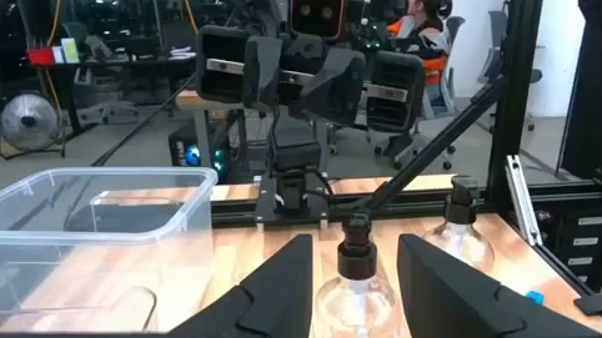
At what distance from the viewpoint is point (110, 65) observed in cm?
395.2

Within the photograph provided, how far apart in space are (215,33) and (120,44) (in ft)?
14.297

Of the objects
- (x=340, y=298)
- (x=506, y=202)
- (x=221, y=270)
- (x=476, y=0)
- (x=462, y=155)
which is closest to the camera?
(x=340, y=298)

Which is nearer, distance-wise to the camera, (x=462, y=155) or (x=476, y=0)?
(x=462, y=155)

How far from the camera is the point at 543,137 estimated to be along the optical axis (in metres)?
3.324

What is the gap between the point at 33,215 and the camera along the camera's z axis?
1.723 feet

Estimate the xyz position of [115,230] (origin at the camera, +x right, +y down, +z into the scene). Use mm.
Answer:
(-261, 87, 578)

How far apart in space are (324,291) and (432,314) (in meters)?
0.254

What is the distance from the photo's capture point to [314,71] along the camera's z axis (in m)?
0.314

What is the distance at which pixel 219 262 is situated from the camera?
1.951 ft

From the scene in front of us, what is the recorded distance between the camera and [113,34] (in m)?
4.140

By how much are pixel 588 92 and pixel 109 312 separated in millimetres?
2784

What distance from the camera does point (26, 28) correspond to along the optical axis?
13.300ft

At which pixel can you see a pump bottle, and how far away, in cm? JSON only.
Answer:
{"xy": [355, 318], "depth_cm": 30.1}

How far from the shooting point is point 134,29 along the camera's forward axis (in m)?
4.141

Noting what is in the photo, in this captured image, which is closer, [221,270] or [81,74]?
[221,270]

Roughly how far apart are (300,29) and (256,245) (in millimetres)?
397

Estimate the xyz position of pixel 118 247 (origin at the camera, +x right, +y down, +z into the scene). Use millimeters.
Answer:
(-172, 74, 386)
